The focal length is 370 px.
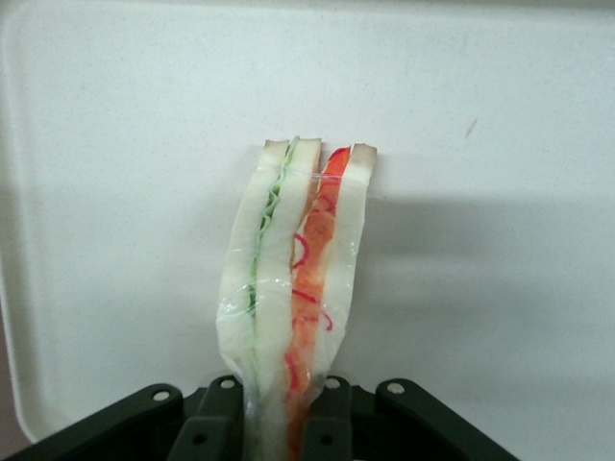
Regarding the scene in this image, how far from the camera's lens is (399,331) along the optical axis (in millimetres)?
204

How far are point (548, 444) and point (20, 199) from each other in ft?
1.07

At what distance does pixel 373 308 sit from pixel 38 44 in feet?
0.70

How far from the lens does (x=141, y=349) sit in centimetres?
21.6

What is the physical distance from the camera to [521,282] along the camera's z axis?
0.19m

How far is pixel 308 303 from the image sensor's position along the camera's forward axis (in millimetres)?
125

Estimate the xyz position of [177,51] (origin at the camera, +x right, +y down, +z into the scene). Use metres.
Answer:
(-0.064, -0.089, 0.179)

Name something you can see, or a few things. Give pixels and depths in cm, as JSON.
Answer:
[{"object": "sandwich", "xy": [293, 288], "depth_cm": 12.8}]

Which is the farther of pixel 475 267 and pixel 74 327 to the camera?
pixel 74 327

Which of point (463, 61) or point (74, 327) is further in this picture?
point (74, 327)

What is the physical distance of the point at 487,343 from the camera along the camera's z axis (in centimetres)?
20.2

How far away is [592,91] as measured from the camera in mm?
172

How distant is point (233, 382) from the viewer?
12.3 centimetres

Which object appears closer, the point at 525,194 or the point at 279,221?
the point at 279,221

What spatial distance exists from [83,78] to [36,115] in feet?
0.11

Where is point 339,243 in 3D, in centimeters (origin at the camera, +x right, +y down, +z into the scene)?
(1.1, 0.3, 14.0)

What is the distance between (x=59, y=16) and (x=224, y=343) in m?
0.18

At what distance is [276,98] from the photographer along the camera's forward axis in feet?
0.59
